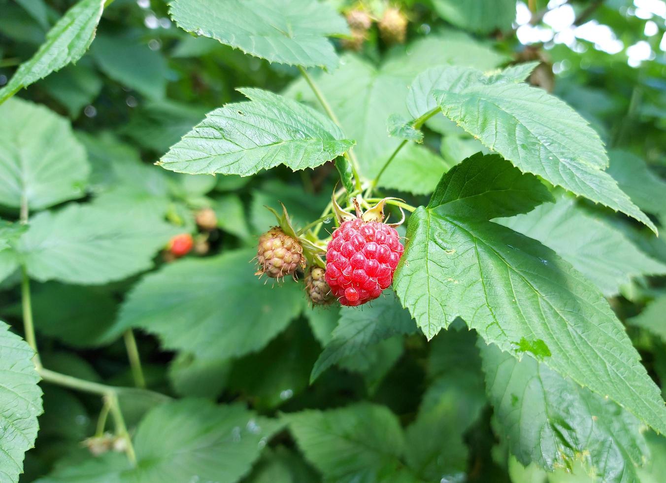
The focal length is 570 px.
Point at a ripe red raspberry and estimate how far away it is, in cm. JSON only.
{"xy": [361, 260], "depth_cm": 12.1}
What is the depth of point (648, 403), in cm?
11.5
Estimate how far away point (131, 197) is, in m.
0.266
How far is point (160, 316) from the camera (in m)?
0.237
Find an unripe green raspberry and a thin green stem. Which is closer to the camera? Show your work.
Unripe green raspberry: at (278, 254), depth ≈ 13.1 cm
Thin green stem: at (26, 294), depth ≈ 20.1 cm
Depths: 13.1 < 20.1
Closer to the camera: unripe green raspberry
